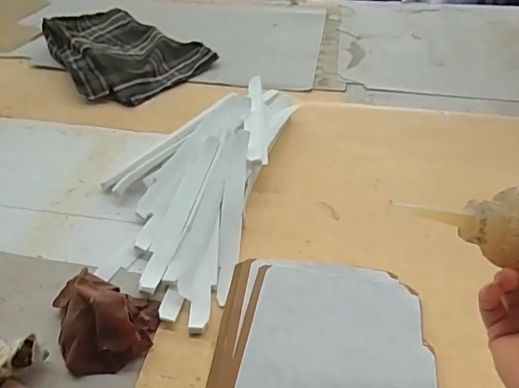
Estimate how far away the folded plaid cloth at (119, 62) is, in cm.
89.4
